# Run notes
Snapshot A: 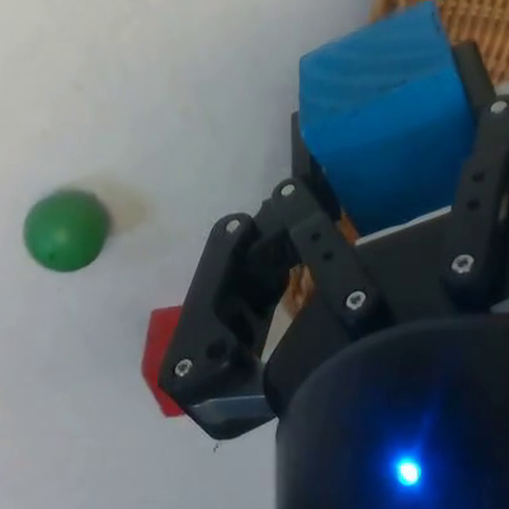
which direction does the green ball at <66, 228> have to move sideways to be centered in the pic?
Right.
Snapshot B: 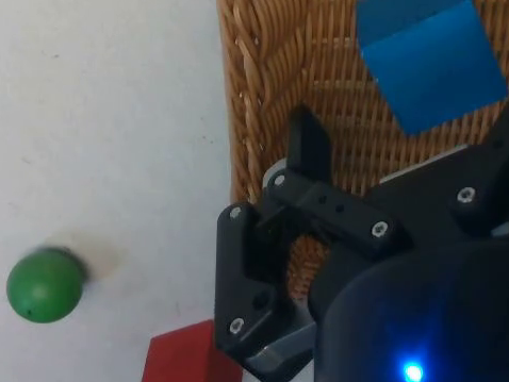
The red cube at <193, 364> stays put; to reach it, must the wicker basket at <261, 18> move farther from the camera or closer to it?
Farther.
